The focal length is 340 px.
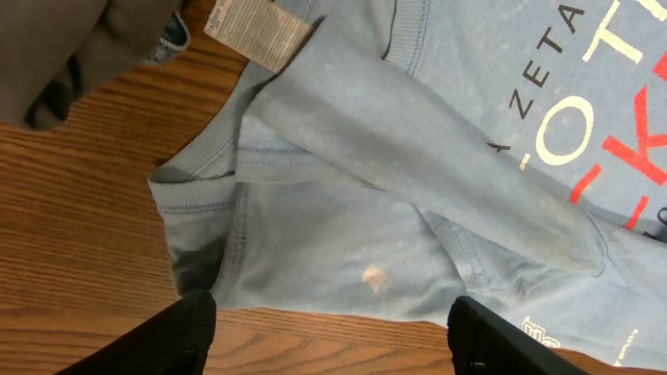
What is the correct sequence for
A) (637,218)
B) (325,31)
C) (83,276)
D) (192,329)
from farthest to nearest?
(637,218) → (83,276) → (325,31) → (192,329)

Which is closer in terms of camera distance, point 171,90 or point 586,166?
point 171,90

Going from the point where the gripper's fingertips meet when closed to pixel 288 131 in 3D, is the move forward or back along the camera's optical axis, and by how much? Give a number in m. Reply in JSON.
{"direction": "forward", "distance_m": 0.068}

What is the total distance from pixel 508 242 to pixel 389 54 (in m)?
0.12

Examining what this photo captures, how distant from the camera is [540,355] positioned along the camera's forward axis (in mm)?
61

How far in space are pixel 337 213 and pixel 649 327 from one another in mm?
246

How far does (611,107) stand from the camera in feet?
0.62

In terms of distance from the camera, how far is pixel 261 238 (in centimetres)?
18.7

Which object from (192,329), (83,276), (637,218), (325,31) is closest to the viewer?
(192,329)

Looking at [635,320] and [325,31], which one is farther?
[635,320]

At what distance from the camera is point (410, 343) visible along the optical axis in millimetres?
231

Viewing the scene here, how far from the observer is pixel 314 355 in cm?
22.5

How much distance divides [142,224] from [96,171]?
34 mm

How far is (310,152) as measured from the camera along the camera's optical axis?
17.3cm

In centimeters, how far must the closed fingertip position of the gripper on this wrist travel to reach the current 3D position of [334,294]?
11.4

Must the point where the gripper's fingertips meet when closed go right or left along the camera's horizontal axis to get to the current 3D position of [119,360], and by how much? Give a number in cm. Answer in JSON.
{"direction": "left", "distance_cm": 3.6}

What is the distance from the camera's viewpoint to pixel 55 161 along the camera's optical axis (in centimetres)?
16.4

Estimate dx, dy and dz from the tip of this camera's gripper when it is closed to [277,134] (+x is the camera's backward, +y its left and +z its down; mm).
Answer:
(-67, 26, -59)

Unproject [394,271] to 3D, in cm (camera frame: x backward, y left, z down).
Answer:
(-20.6, -3.6, 5.1)

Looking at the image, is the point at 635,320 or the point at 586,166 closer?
the point at 586,166

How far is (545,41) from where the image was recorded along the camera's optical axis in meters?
0.17

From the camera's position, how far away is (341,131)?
173 mm

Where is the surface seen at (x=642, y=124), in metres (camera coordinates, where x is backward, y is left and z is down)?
(-0.195, -0.179, -0.037)

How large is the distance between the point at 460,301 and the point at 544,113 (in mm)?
146

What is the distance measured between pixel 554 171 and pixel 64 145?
0.26 meters

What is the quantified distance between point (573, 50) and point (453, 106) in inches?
2.72

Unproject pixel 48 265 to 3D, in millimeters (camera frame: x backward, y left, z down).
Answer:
(-180, 154, 41)
